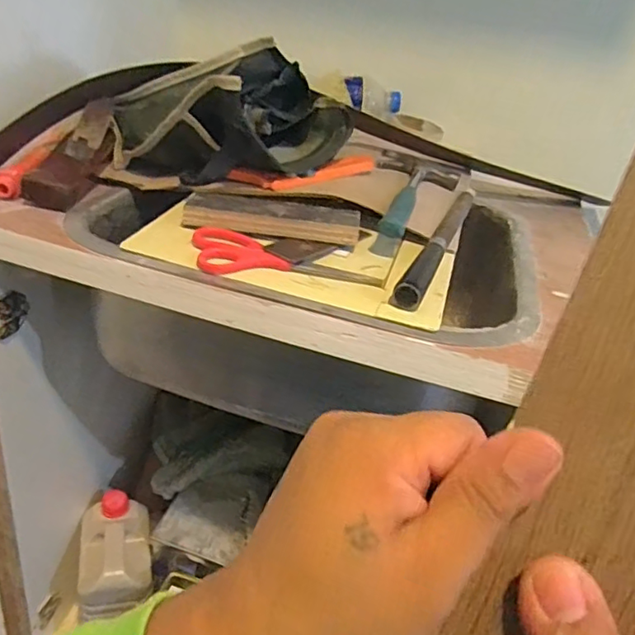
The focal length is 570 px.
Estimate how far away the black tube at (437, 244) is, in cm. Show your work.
Opposite edges: (463, 191), (400, 309)
True size across the view ≈ 14.3 cm
Apparent size = sqrt((463 - 400)^2 + (309 - 191)^2) = 134 px
Distance from the camera = focal length * true size / apparent size = 570 * 14.3 / 134 = 60.8 cm
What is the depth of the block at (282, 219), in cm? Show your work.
Opposite edges: (183, 207), (360, 228)
True size across the view ≈ 18.4 cm
Apparent size = sqrt((360 - 183)^2 + (228 - 207)^2) = 178 px
Distance from the camera = focal length * true size / apparent size = 570 * 18.4 / 178 = 58.9 cm
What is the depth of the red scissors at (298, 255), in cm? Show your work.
Opposite edges: (197, 267), (380, 279)
True size across the view ≈ 17.4 cm
Apparent size = sqrt((380 - 197)^2 + (279 - 267)^2) = 183 px
Distance from the camera = focal length * true size / apparent size = 570 * 17.4 / 183 = 54.2 cm
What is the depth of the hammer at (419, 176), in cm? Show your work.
Opposite edges: (378, 168), (459, 168)
True size across the view ≈ 9.2 cm
Apparent size = 459 - 378 = 81 px
Distance from the camera = focal length * true size / apparent size = 570 * 9.2 / 81 = 64.7 cm
